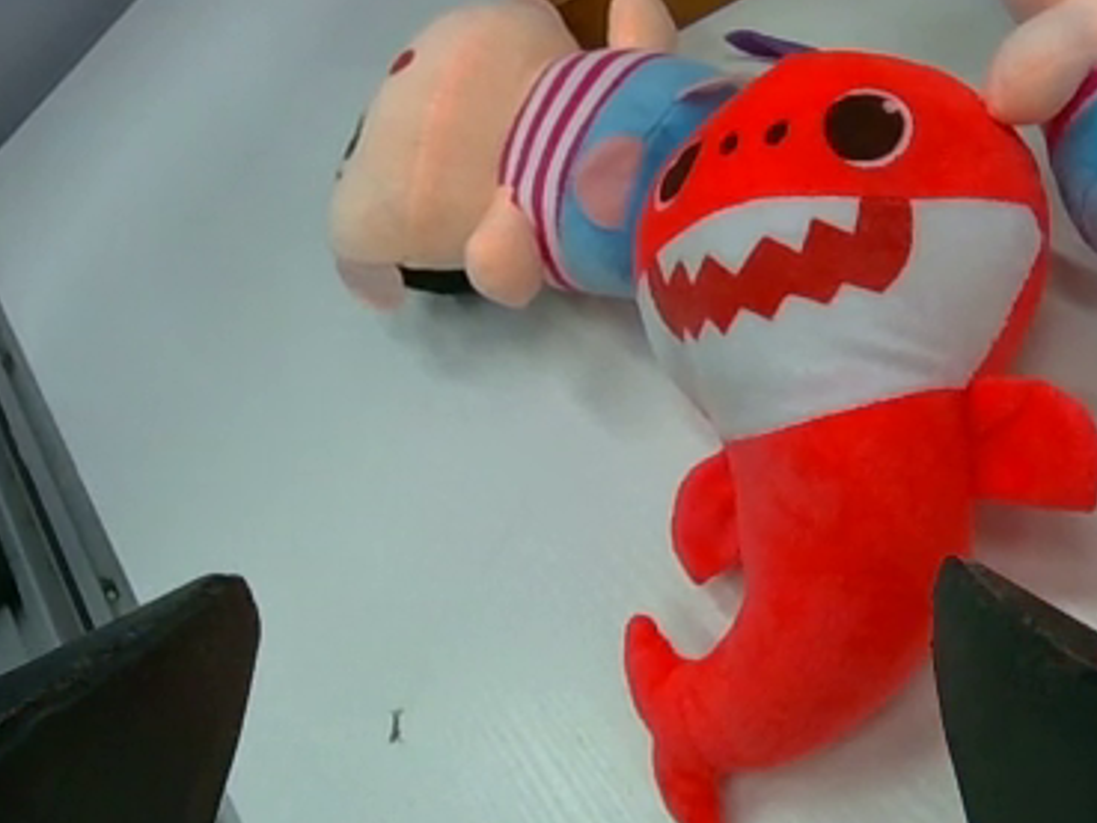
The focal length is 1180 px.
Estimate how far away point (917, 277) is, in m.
0.293
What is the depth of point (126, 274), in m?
0.626
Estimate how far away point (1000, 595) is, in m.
0.126
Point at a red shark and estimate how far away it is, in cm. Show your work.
Pixel: (845, 233)
Edge pixels: (860, 721), (879, 56)
Size in pixels = √((879 - 860)² + (721 - 56)²) = 665 px
Actual size ≈ 17.5 cm
Depth = focal length × actual size / size in pixels = 1180 × 17.5 / 665 = 31.1 cm
